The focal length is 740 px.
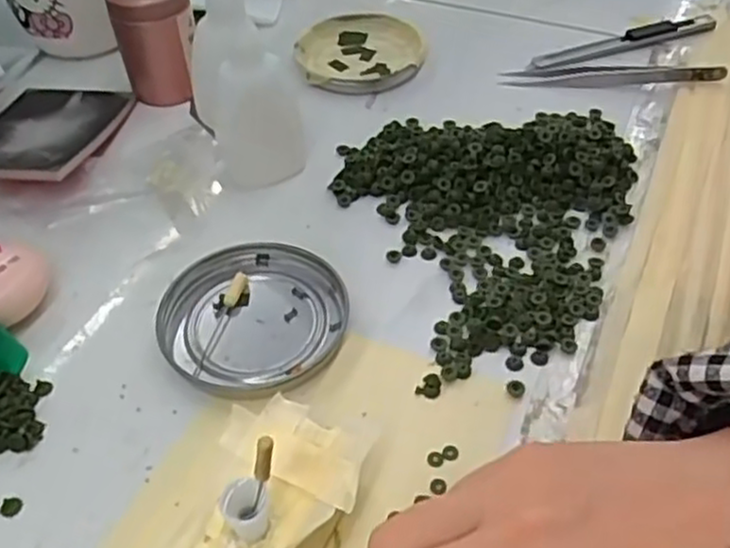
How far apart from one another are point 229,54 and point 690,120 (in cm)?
25.1

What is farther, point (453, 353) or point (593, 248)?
point (593, 248)

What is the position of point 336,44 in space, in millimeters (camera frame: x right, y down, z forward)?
(-18, -149, 479)

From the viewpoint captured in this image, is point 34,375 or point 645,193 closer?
point 34,375

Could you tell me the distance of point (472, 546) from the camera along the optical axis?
19.3cm

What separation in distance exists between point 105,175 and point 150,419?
0.149 meters

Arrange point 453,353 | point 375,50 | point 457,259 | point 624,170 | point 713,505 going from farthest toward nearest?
point 375,50
point 624,170
point 457,259
point 453,353
point 713,505

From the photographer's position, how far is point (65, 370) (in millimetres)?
311

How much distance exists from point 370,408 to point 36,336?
150 millimetres

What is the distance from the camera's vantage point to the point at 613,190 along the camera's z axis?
1.194ft

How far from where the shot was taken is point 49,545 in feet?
0.854

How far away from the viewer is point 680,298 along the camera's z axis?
1.042ft

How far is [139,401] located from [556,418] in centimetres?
16.5

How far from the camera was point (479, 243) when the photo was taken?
1.148 ft

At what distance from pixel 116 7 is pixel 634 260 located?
0.976ft

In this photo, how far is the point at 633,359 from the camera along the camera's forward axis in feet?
0.976

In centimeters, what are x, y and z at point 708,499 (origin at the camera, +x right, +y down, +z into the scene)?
(9.0, 5.9, 19.3)

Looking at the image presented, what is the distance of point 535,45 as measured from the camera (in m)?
0.464

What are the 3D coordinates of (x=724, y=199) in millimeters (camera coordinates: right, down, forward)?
(178, -37, 360)

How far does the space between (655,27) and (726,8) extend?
0.068 meters

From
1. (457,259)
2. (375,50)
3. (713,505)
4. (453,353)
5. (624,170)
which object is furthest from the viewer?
(375,50)

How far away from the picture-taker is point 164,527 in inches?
10.35

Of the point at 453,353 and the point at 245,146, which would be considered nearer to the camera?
the point at 453,353
